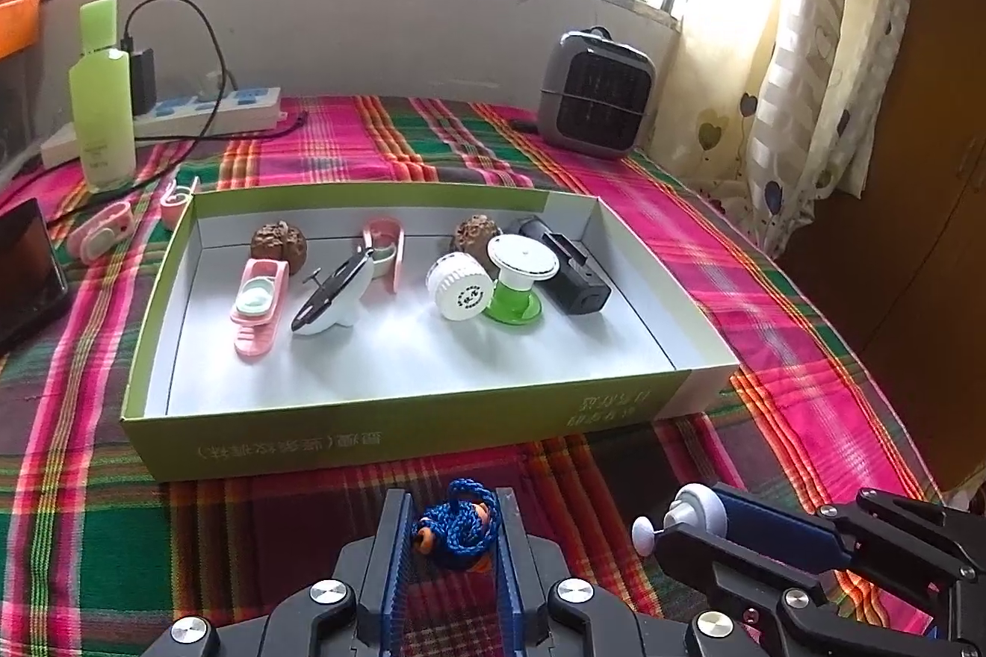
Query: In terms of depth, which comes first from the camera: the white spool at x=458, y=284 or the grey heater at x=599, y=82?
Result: white spool
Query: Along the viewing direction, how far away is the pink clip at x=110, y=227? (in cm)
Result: 20.7
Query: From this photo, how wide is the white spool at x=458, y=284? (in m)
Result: 0.026
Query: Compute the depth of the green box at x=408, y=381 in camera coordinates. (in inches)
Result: 7.3
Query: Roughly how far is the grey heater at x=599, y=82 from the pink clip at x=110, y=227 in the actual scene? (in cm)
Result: 44.0
